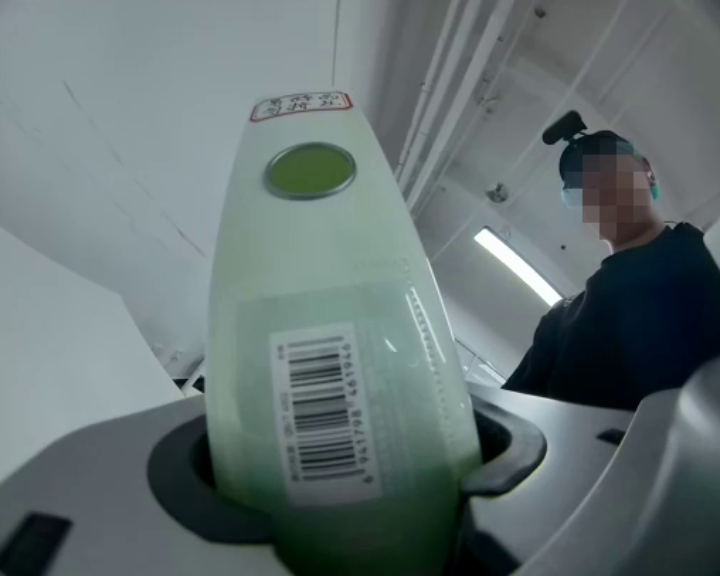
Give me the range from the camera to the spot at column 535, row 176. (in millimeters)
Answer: 1760mm.
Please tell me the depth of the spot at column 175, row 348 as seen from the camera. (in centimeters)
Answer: 118cm.
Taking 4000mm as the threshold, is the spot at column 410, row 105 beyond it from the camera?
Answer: No.
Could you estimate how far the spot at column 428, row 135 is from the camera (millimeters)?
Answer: 1357mm.
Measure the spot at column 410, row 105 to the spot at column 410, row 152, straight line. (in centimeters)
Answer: 66cm.
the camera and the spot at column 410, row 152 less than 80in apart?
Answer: Yes.
